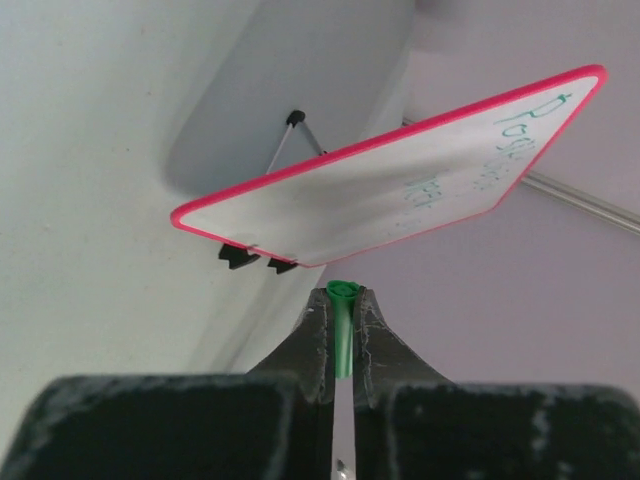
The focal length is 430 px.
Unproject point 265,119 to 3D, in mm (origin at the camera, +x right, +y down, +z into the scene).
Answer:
(-49, -110, 396)

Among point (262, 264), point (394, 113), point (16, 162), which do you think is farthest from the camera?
point (394, 113)

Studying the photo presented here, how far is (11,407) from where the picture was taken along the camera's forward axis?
26.8 centimetres

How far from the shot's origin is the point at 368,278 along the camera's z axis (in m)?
0.94

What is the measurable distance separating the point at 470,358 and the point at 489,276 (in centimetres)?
18.0

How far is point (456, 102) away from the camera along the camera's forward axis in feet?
2.79

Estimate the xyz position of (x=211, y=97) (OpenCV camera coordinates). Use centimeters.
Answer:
(-7.6, -10.1, 31.1)

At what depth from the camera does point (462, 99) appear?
833 millimetres

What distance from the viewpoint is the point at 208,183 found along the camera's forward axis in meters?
0.36

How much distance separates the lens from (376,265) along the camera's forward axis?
0.94 metres

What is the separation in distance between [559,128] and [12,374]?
0.41 metres

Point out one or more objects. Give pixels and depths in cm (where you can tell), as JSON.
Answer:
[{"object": "green cap", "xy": [342, 324]}, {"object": "whiteboard", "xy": [355, 200], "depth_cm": 37.7}]

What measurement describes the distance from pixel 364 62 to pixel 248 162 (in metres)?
0.26

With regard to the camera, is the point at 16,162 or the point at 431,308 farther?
the point at 431,308

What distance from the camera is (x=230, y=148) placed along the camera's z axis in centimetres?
36.4

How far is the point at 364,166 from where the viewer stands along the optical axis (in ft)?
0.96

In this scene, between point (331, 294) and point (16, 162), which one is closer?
point (331, 294)

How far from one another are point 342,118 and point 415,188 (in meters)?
0.23
